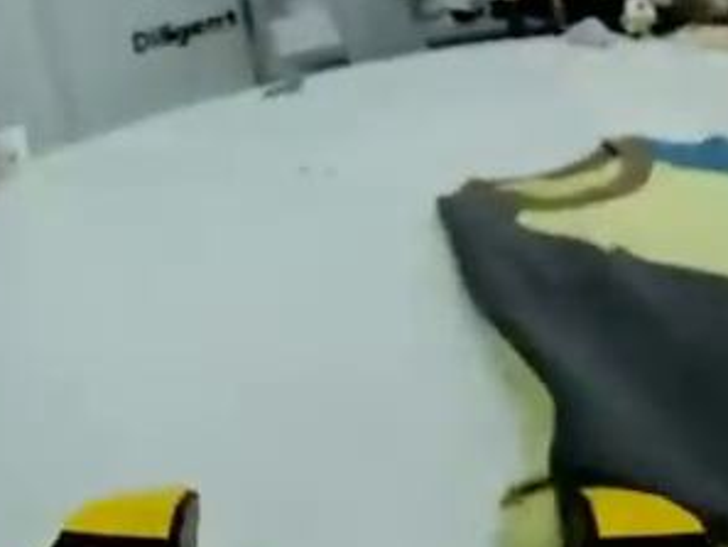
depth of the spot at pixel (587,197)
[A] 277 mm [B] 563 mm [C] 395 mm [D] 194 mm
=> [A] 277 mm
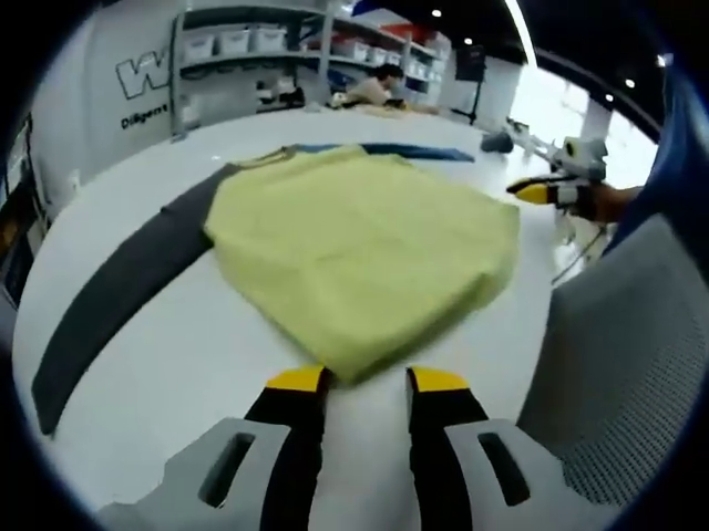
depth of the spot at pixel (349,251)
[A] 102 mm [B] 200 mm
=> [B] 200 mm
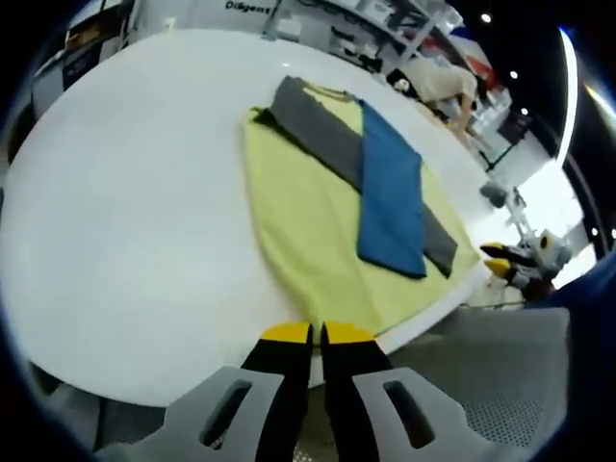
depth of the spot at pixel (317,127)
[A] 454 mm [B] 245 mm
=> [B] 245 mm
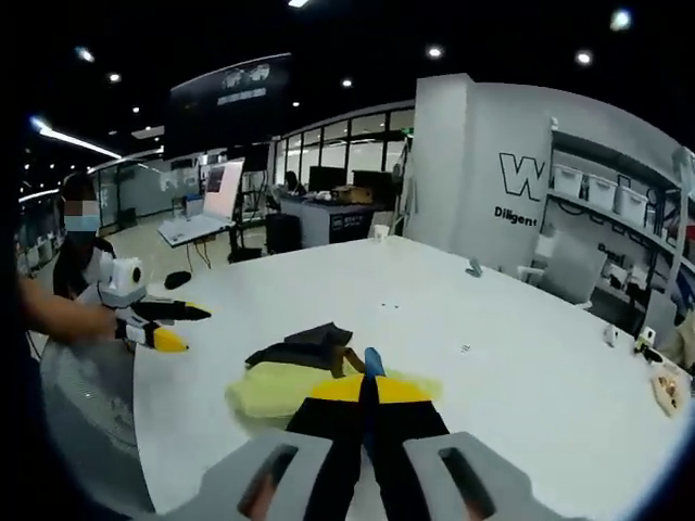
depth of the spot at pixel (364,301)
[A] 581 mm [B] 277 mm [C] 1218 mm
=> [A] 581 mm
